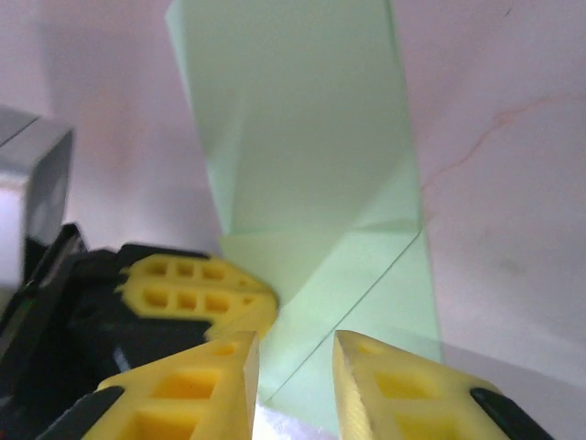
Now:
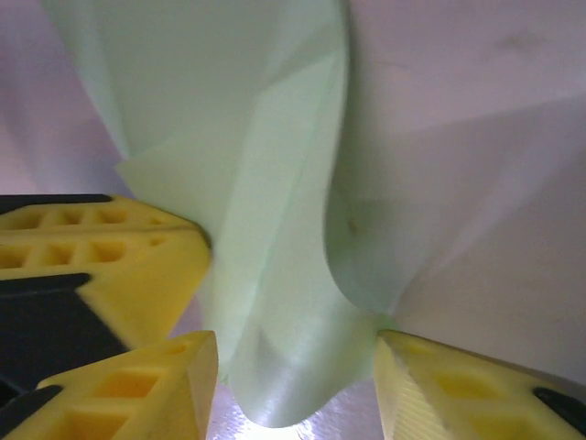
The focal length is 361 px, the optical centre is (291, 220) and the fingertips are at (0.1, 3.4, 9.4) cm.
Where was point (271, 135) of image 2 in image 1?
[351, 258]
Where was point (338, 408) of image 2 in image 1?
out of view
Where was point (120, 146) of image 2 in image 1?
[224, 223]
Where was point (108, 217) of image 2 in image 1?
[211, 274]
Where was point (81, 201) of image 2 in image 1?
[190, 257]
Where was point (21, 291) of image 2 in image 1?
[168, 327]
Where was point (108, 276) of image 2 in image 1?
[222, 324]
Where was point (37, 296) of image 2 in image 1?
[178, 333]
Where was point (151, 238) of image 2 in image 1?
[245, 298]
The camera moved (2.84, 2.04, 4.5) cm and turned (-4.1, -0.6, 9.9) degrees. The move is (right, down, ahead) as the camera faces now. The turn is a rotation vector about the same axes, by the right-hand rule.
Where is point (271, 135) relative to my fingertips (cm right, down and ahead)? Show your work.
Match in image 1: (351, 258)
Lens distortion: small
With the camera's turn undone = (351, 258) rotated by (4.1, 0.6, -9.9) degrees = (358, 221)
Parallax in x = 358 - 271 = 87 px
Pixels from centre = 358 - 291 = 67 px
Depth = (focal length · move right - pixels from centre · move ahead) / parallax = (361 · 2.84 - 67 · 4.5) / 87 = (1025.24 - 301.5) / 87 = 723.74 / 87 = 8.3 cm
Right of the camera = (x - centre x) · depth / focal length = (271 - 291) · 8.3 / 361 = -0.5 cm
Down from the camera = (y - centre y) · depth / focal length = (135 - 220) · 8.3 / 361 = -2.0 cm
Offset = (right, down, depth) - fingertips = (-0.5, -2.0, 8.3) - (0.1, 3.4, 9.4) = (-0.6, -5.4, -1.1) cm
Between the fingers? no
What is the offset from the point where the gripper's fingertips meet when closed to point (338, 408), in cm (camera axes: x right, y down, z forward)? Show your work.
Match in image 1: out of view, so can't triangulate
Depth by eye ≈ 11.7 cm
Right of the camera = (x - centre x) · depth / focal length = (338 - 291) · 11.7 / 361 = 1.5 cm
Down from the camera = (y - centre y) · depth / focal length = (408 - 220) · 11.7 / 361 = 6.1 cm
Offset = (right, down, depth) - fingertips = (1.5, 6.1, 11.7) - (0.1, 3.4, 9.4) = (1.4, 2.7, 2.3) cm
Between the fingers? no
